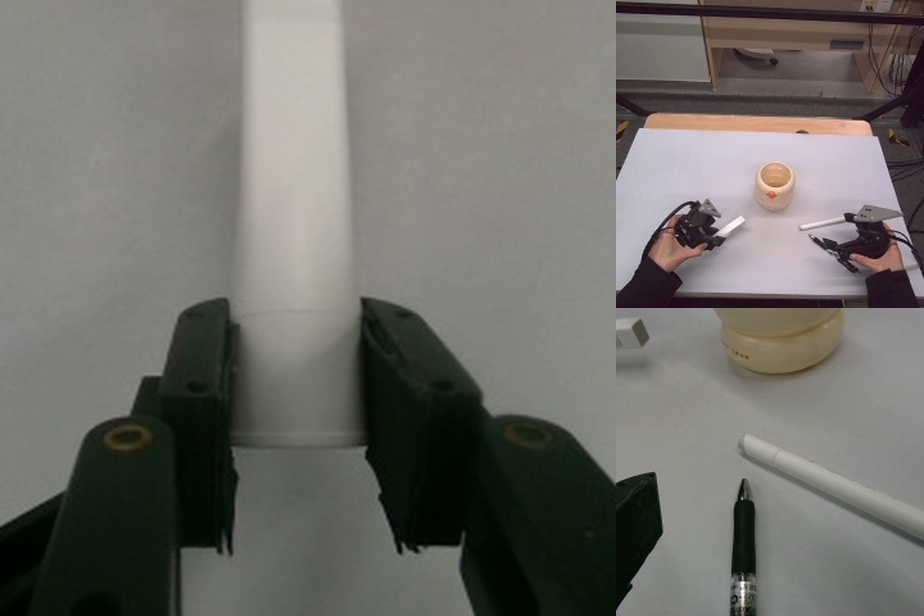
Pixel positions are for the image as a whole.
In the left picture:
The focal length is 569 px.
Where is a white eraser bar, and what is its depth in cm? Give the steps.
Position in the image: (291, 197)
Endpoints: (239, 225), (352, 223)
Span in the image = sqrt((352 - 239)^2 + (225 - 223)^2) = 113 px
Real span ≈ 1.7 cm
Distance from the camera = focal length * real span / span in the image = 569 * 1.7 / 113 = 8.6 cm
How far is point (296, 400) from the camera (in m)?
0.078
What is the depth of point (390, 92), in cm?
14.8
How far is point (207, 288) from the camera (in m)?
0.133
